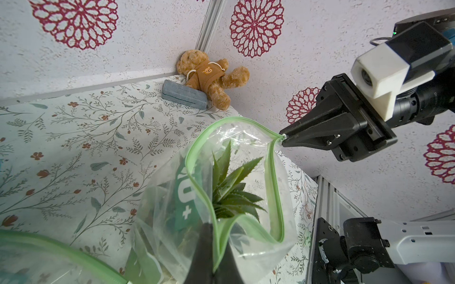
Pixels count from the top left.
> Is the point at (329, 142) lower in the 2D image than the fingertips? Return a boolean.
false
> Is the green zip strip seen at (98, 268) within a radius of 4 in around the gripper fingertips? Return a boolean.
false
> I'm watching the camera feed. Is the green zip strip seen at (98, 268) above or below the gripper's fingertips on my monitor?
below
